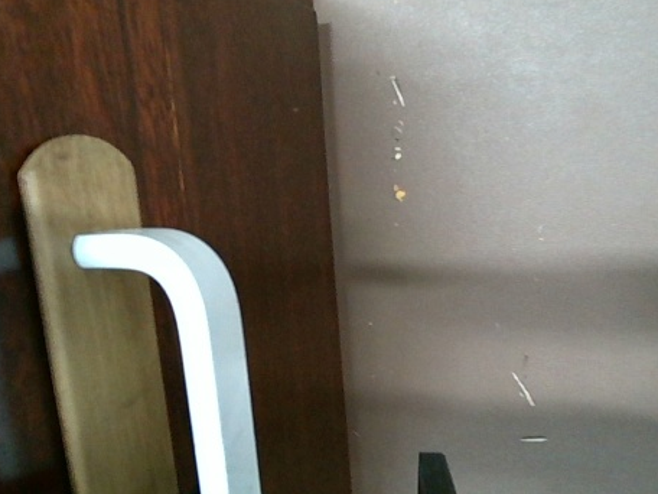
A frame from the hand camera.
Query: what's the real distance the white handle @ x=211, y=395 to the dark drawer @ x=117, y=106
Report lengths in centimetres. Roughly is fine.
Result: 7
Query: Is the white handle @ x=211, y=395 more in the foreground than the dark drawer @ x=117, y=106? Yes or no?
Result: yes
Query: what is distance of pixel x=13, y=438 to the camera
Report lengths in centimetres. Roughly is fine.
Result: 11
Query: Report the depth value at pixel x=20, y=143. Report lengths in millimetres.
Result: 116
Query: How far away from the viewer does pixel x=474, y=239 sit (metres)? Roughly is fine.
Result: 0.24
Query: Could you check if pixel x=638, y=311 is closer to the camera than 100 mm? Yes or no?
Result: no
